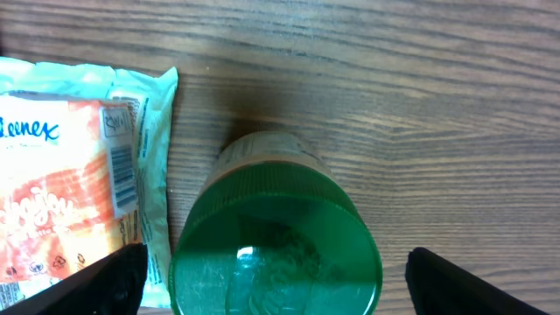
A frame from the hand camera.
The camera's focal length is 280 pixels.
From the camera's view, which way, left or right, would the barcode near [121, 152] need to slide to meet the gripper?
right
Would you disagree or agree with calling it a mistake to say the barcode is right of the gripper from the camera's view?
agree
